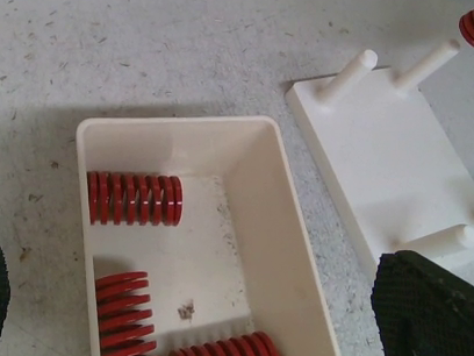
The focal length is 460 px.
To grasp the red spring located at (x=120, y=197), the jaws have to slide left.
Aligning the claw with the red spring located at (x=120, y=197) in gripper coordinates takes 0.042 m left and 0.074 m down.
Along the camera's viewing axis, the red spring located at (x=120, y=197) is 0.248 m out.
